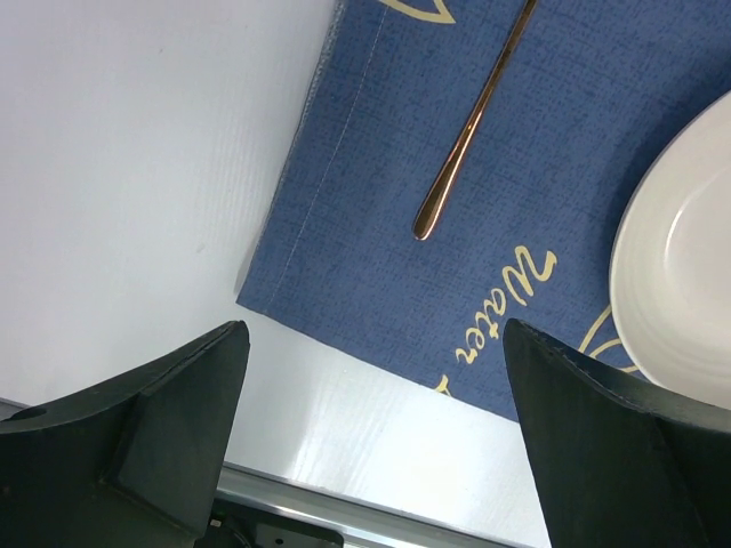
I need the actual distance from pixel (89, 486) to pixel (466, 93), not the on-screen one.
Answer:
About 22.2 cm.
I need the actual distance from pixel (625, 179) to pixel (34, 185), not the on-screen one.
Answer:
About 33.4 cm.
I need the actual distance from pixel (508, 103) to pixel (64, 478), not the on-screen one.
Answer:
About 23.1 cm.
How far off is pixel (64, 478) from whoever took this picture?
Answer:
About 6.3 cm.
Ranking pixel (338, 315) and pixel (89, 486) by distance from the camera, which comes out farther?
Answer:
Pixel (338, 315).
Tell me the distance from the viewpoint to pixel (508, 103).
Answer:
About 22.7 cm.
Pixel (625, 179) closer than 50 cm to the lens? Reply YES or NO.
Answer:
YES.
